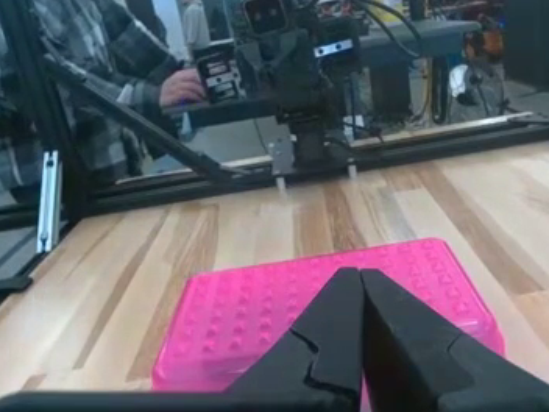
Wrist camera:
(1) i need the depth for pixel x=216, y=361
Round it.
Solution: 31cm.
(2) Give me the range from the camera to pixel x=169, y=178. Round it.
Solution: 82cm.
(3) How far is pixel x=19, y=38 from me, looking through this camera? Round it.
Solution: 69cm.
